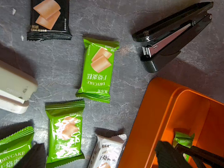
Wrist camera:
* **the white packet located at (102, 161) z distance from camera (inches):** 9.5
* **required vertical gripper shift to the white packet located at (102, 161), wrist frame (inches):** down: 5.9
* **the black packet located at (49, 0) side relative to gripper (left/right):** left
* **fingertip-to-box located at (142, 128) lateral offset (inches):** right: 2.6
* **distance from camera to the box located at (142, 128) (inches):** 9.9
